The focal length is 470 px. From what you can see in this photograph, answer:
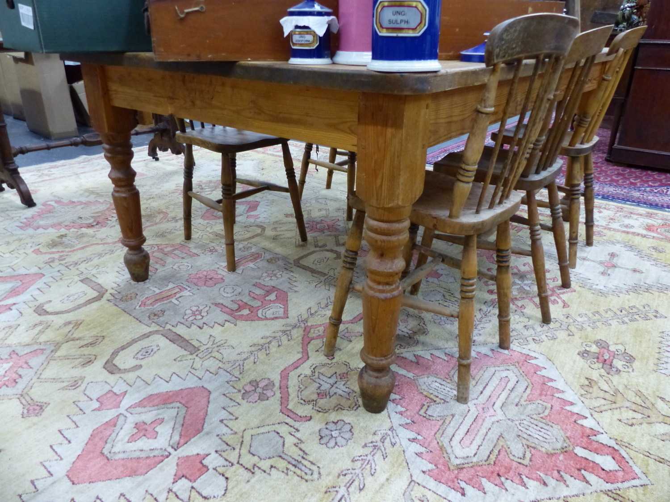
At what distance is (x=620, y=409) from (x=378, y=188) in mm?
952

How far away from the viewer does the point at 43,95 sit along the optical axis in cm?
416

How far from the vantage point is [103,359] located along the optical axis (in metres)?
1.49

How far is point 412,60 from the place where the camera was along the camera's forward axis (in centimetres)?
90

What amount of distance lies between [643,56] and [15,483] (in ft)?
14.0

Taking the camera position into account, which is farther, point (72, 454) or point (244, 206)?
point (244, 206)

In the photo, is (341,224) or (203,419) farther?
(341,224)

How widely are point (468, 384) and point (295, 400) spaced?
0.49 metres

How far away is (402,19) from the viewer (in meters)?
0.87

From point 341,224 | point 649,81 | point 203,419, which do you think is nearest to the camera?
point 203,419

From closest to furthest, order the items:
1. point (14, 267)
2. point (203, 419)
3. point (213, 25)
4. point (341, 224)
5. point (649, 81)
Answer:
1. point (213, 25)
2. point (203, 419)
3. point (14, 267)
4. point (341, 224)
5. point (649, 81)

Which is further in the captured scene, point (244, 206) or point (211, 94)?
point (244, 206)

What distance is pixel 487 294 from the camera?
6.17ft

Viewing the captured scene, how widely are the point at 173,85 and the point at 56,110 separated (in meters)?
3.63

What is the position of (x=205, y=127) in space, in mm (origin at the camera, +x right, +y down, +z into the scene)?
(-625, -596, 2264)

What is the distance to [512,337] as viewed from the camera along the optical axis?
1611 millimetres

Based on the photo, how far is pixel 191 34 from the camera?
1039 millimetres

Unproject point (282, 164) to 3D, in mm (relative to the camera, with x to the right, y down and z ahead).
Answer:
(-400, -657, 3570)

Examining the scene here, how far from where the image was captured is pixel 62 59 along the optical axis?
62.2 inches

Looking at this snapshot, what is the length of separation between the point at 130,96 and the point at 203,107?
38 cm

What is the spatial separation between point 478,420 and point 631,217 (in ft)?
6.53

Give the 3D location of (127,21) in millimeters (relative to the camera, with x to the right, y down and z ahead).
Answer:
(-608, -674, 1372)

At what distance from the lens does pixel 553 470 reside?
1122 mm
